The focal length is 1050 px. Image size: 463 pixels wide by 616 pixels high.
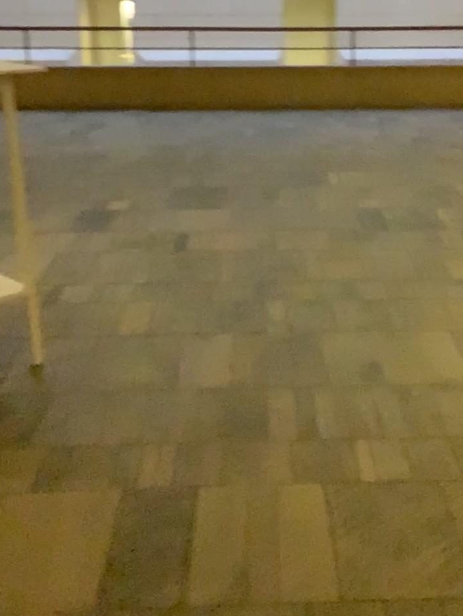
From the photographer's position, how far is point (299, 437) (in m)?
3.57

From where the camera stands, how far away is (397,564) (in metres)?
2.83

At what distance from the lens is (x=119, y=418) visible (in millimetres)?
3737

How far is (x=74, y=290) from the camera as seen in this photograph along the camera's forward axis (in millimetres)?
5064

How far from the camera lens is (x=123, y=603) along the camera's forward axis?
8.86 feet

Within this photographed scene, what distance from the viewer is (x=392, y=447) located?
3.48 metres

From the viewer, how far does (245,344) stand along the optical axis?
437cm

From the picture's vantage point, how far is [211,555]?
2.90 metres

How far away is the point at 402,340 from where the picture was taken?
14.4 feet
